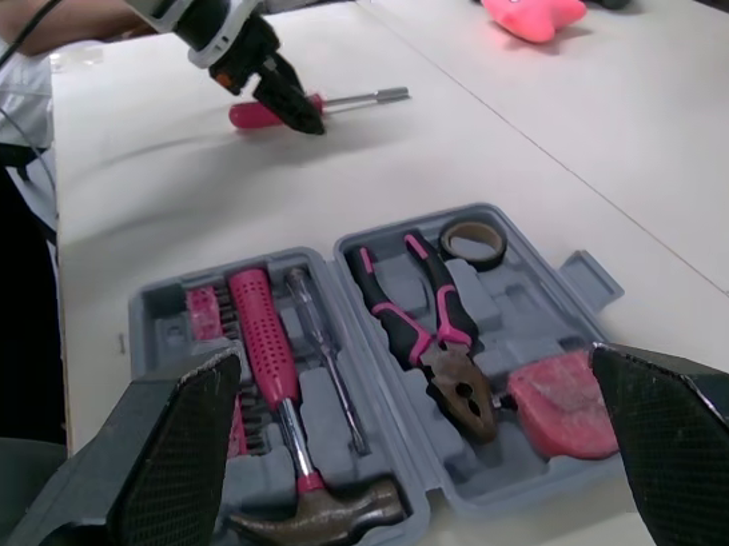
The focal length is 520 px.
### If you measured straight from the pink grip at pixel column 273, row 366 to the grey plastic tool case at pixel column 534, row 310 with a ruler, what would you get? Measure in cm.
about 15.4 centimetres

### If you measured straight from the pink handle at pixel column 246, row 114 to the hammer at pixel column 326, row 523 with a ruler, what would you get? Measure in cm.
about 38.2 centimetres

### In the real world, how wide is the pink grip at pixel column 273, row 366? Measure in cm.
about 2.2 centimetres

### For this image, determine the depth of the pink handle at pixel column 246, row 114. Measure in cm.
about 46.9 centimetres

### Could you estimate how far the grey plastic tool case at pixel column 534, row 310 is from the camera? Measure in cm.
about 30.6 centimetres

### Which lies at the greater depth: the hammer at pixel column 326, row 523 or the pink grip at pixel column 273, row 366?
the pink grip

